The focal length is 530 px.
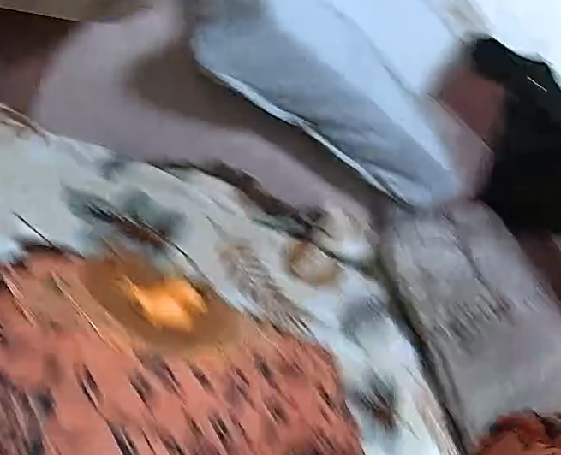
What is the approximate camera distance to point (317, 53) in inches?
26.04

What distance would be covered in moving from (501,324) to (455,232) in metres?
0.217

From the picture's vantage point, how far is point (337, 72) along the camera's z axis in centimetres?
69.0

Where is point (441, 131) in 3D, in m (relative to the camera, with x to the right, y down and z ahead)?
(0.386, -0.242, 1.197)

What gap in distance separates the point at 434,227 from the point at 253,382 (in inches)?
26.67

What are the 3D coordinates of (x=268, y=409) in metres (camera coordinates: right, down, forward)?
(-0.008, 0.157, 0.439)

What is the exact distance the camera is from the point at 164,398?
351mm

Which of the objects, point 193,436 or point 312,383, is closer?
point 193,436

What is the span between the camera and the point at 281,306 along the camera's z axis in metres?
0.639

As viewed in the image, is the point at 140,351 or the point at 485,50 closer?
the point at 140,351

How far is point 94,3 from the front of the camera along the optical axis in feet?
1.514

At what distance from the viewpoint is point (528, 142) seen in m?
1.060

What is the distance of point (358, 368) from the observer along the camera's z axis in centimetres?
68.2

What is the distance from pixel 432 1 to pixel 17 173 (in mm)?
1012

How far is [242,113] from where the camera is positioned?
2.363ft

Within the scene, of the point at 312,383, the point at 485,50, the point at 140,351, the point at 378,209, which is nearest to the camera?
the point at 140,351

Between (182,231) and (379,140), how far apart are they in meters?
0.373

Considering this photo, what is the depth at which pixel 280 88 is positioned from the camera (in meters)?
0.665

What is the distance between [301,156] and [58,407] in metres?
0.595

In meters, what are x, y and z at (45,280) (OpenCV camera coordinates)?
(-0.177, 0.036, 0.369)

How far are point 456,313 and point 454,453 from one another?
253 mm

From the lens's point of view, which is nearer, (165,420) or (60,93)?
(165,420)

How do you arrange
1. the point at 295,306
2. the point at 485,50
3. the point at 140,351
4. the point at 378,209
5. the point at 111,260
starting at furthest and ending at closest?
the point at 485,50, the point at 378,209, the point at 295,306, the point at 111,260, the point at 140,351
